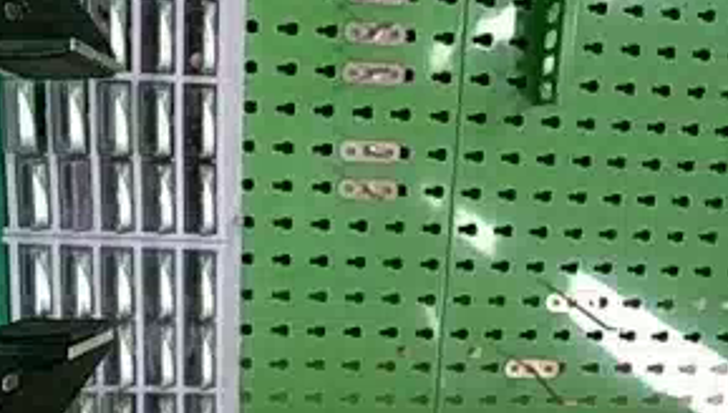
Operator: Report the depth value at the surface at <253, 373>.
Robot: 89.9 cm
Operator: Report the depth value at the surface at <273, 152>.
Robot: 83.5 cm
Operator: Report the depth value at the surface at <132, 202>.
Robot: 64.4 cm
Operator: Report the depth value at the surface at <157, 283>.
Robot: 67.0 cm
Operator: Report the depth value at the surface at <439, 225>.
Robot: 88.3 cm
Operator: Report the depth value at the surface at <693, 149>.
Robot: 89.5 cm
